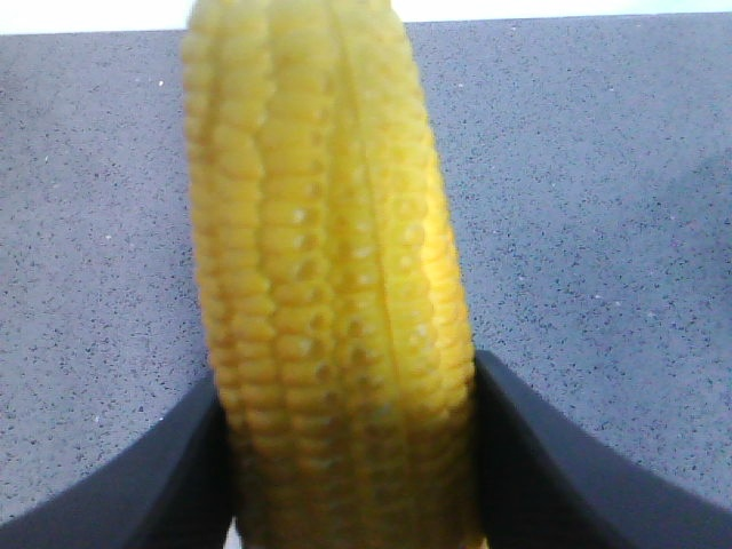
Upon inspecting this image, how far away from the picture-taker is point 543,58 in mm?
481

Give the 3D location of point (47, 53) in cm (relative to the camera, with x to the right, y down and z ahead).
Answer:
(-24.4, -15.8, 45.7)

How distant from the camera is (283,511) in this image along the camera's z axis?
3.60 inches

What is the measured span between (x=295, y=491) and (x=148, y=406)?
0.301 m

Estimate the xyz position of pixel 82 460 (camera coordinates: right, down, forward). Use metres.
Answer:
(-0.163, 0.128, 0.346)

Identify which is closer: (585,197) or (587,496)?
(587,496)

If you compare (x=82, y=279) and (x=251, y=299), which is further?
(x=82, y=279)

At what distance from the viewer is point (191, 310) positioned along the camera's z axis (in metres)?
0.383

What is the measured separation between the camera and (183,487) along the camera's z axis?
0.250 ft

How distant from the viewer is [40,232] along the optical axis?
399 millimetres

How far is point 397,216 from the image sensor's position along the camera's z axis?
0.281 feet

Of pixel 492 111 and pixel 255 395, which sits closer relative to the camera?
pixel 255 395

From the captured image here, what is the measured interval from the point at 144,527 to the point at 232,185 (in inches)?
1.78

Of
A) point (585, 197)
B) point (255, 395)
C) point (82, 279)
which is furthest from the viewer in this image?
point (585, 197)

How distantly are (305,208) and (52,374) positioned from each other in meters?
0.347

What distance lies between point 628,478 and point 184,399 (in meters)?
0.068

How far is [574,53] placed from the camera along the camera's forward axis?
1.592 feet

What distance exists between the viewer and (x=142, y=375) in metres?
0.366

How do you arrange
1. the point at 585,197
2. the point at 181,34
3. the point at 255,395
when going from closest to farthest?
the point at 255,395 < the point at 585,197 < the point at 181,34

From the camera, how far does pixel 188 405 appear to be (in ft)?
0.308

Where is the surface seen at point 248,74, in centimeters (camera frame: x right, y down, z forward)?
(-1.5, -2.5, 8.1)

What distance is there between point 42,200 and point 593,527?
43.1 centimetres

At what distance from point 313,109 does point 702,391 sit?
0.403 metres
